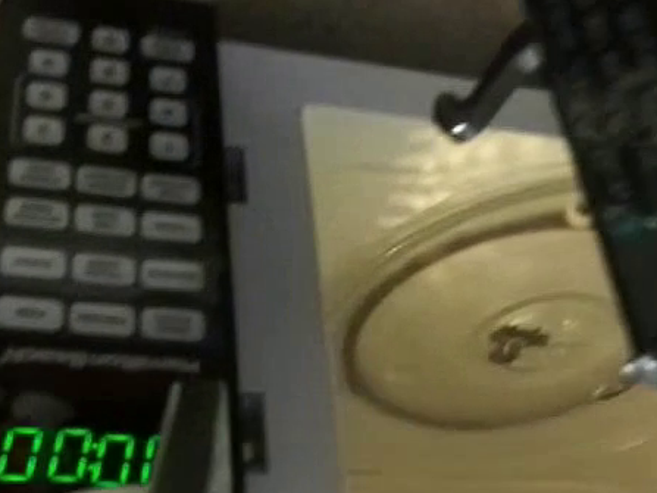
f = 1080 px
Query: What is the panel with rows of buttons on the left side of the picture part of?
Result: A microwave oven.
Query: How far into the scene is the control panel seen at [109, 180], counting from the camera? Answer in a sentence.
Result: Its depth is about 12.4 in.
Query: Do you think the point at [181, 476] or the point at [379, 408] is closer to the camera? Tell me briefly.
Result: Looks like the point at [181, 476].
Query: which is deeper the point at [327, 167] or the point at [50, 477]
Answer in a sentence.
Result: It's the point at [327, 167].
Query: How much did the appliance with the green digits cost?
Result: Can't tell from the photo.
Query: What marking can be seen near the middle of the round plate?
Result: There is a small, dark brown, irregular mark near its middle.
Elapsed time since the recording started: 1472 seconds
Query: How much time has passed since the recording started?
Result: 1472 seconds.
